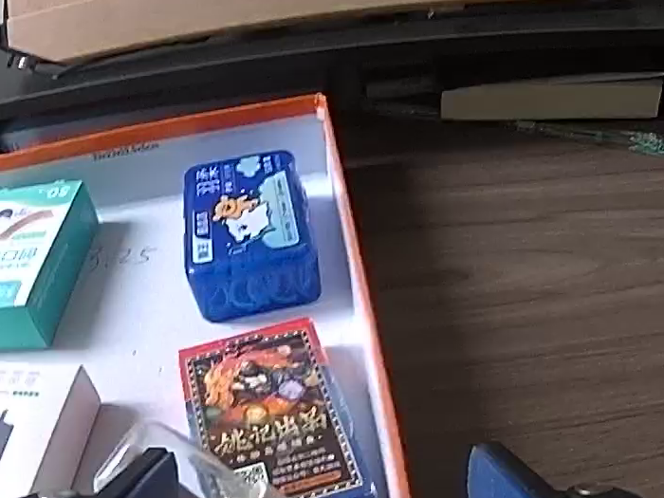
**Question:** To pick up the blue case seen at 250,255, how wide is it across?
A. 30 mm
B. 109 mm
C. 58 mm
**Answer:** C.

